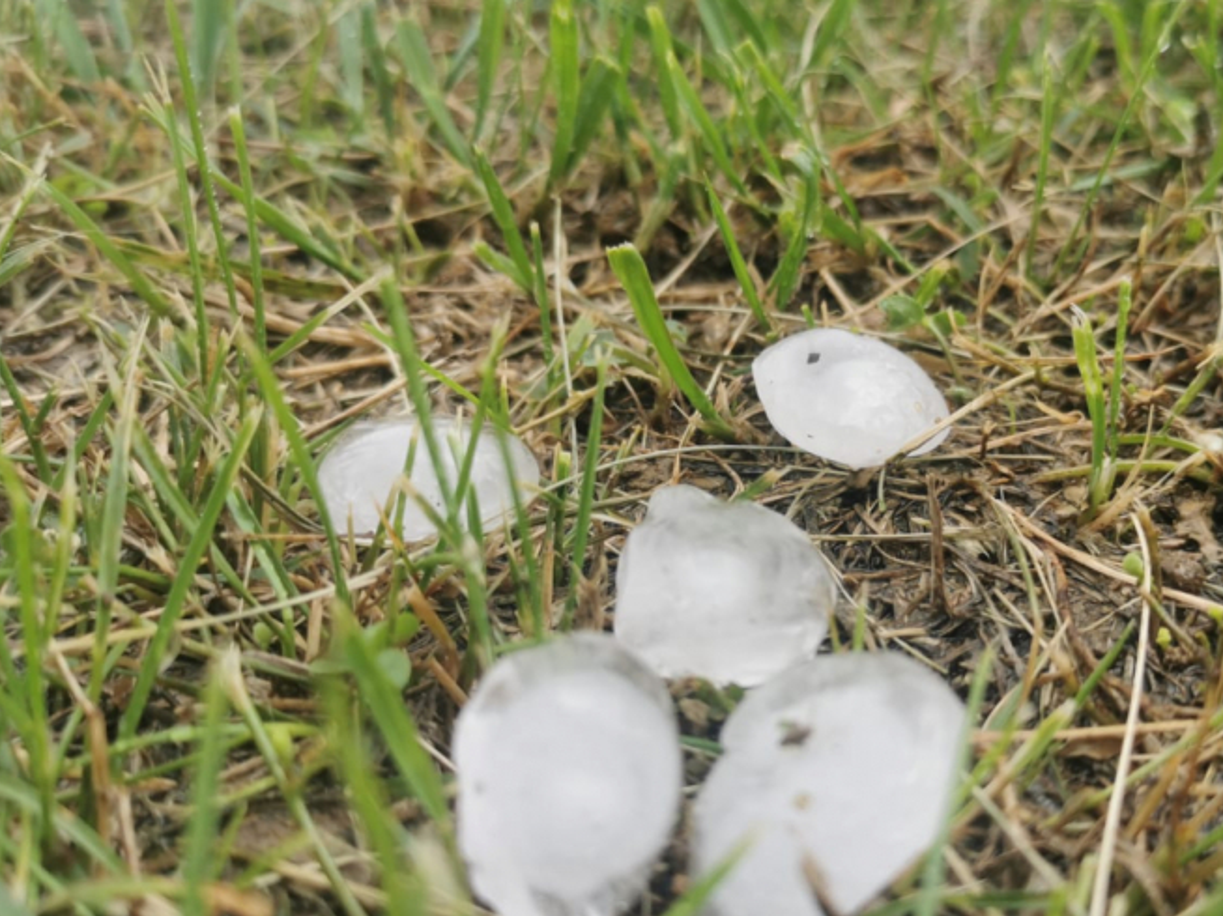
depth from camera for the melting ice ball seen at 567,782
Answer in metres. 0.124 m.
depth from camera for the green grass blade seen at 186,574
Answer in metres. 0.135 m.
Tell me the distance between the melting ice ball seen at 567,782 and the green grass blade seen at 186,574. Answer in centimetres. 4.1 cm.
